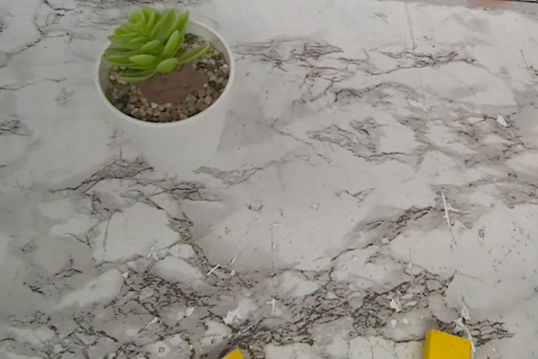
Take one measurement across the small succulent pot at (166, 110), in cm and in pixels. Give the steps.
Real span: about 9.0 cm
Opposite edges: (95, 74), (228, 106)
Span in pixels = sqrt((228 - 95)^2 + (106 - 74)^2) = 137 px
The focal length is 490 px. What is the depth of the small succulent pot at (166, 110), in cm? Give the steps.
Depth = focal length * real span / span in pixels = 490 * 9.0 / 137 = 32.2 cm
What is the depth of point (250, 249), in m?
0.367
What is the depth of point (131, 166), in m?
0.384
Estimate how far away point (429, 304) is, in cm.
36.7
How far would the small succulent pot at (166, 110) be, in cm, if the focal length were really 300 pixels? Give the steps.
Depth = focal length * real span / span in pixels = 300 * 9.0 / 137 = 19.7 cm
